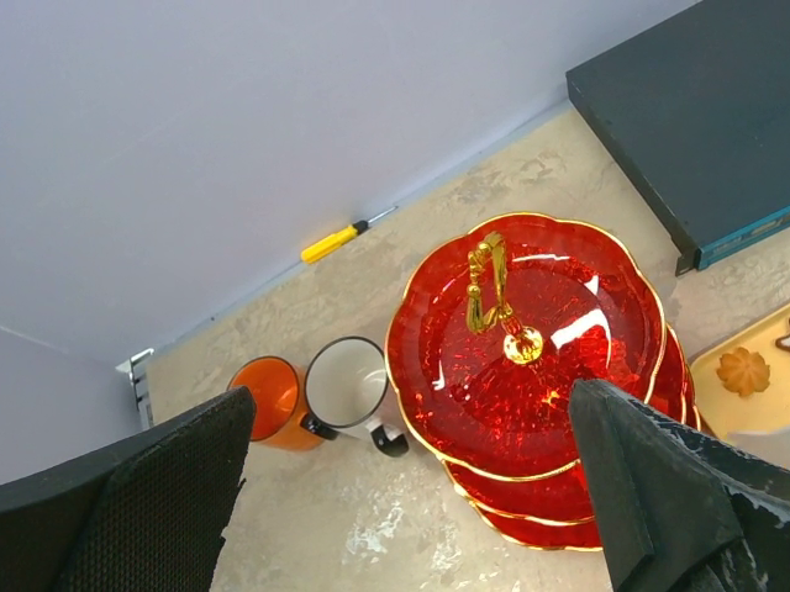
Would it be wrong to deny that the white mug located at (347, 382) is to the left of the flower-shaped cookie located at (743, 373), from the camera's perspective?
yes
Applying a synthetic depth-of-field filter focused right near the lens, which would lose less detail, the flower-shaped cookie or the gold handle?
the gold handle
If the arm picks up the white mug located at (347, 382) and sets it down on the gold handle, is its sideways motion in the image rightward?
yes
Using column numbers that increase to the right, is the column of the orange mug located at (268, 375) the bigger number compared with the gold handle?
no
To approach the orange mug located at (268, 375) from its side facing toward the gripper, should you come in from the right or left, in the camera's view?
right
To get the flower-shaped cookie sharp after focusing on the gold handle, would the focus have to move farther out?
yes
